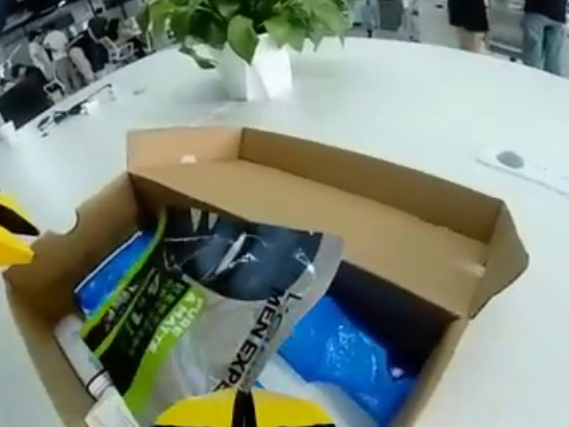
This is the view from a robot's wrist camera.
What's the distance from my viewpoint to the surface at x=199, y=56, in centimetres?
66.9 cm
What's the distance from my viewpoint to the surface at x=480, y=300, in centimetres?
13.5 cm
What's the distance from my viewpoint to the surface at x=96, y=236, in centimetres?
27.5 cm
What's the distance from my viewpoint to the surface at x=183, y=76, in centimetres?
92.8 cm
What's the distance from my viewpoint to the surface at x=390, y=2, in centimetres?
362.7 cm
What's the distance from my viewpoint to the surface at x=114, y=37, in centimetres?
438.0 cm
